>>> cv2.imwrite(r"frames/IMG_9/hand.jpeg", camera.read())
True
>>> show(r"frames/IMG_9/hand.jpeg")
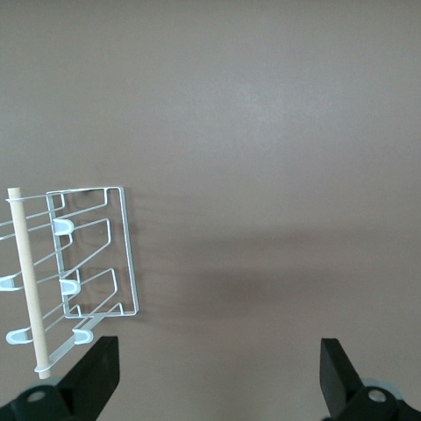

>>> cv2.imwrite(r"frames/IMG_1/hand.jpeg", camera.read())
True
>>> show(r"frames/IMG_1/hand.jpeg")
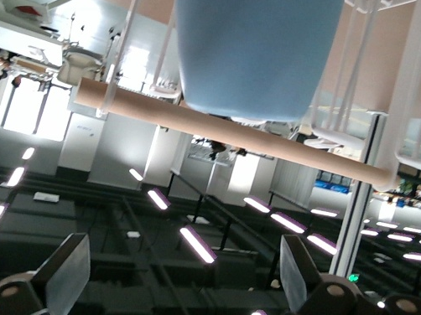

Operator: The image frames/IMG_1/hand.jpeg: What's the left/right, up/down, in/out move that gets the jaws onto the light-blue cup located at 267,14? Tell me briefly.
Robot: Looks like 4.0 cm right, 11.3 cm up and 0.5 cm forward.
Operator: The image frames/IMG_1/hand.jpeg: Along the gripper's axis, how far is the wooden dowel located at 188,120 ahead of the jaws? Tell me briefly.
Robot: 2.4 cm or so.
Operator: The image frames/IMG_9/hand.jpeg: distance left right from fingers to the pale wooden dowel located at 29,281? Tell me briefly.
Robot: 25.7 cm left.
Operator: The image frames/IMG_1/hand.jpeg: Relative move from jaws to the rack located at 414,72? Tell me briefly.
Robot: 17.6 cm right, 9.0 cm up and 10.2 cm forward.
